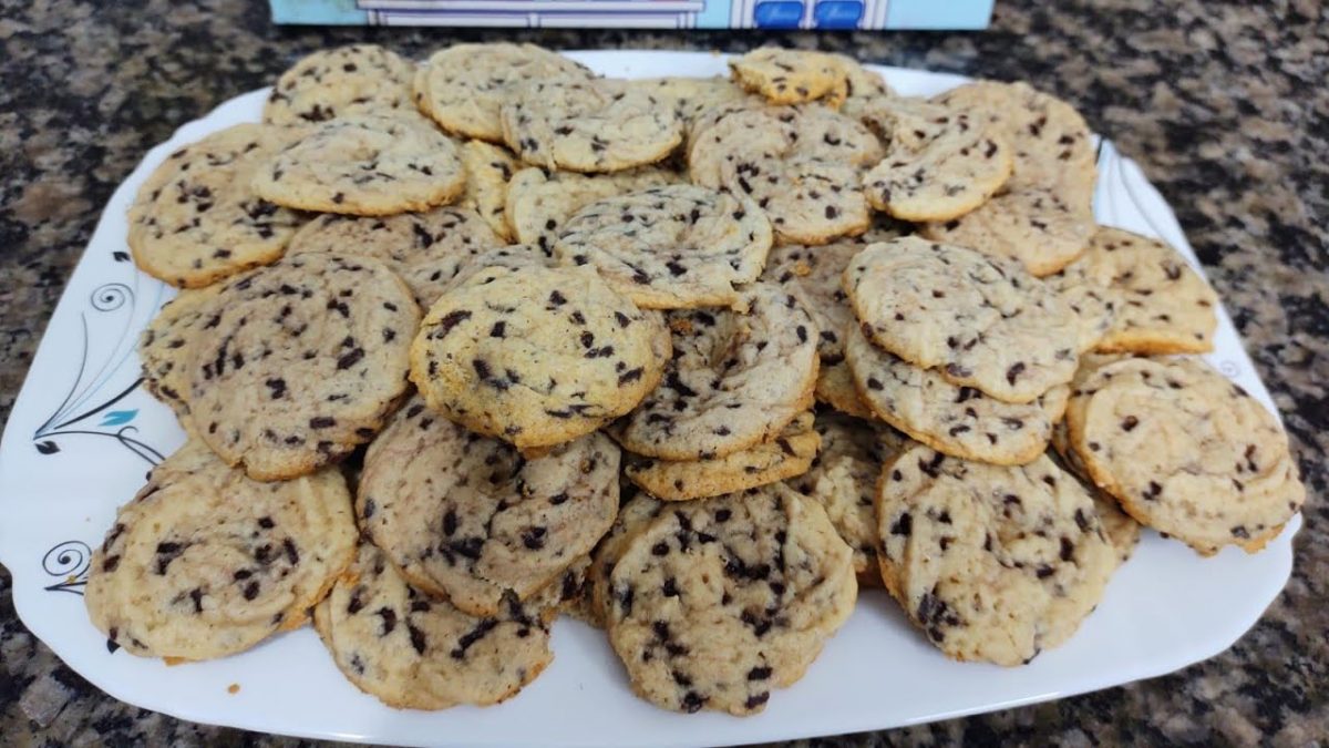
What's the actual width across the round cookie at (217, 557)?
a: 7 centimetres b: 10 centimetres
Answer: a: 7 centimetres
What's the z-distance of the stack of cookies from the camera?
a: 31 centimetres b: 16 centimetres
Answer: a: 31 centimetres
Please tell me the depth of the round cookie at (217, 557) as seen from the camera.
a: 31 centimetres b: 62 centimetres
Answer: a: 31 centimetres
